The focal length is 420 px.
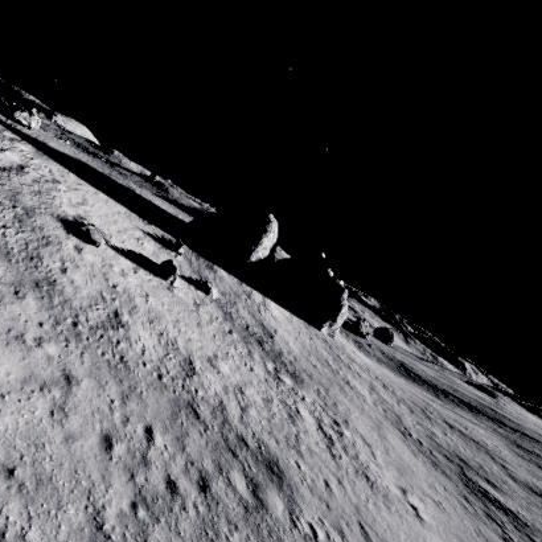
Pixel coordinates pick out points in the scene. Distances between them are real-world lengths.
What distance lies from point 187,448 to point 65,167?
85.1 ft

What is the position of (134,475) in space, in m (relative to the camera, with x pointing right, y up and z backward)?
(-3.38, -5.04, -10.07)

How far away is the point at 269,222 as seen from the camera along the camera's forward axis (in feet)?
134

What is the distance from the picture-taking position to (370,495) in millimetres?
18417

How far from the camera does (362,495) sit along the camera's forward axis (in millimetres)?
17940

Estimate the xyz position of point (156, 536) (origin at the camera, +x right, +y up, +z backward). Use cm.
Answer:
(-250, -577, -890)

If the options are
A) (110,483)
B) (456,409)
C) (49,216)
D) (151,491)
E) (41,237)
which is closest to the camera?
(110,483)

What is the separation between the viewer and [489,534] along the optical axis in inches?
886

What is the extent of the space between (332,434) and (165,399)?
37.5 feet

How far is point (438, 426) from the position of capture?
1579 inches

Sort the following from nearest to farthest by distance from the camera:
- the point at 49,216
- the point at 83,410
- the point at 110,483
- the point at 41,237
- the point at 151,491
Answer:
the point at 110,483 < the point at 151,491 < the point at 83,410 < the point at 41,237 < the point at 49,216

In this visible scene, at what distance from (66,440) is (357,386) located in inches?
1144

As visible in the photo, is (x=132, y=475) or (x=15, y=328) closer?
(x=132, y=475)

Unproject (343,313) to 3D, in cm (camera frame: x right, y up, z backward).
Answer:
(795, -496, -4821)

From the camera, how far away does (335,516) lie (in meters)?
14.8

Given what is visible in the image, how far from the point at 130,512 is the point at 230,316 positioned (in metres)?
20.5

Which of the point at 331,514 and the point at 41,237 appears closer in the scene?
the point at 331,514

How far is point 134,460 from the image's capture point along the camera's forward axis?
34.5 feet

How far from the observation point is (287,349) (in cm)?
3201

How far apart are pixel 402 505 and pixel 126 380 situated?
557 inches

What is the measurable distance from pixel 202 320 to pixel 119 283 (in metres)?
5.93

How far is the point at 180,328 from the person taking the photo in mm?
21020

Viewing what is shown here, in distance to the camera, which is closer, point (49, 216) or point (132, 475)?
point (132, 475)
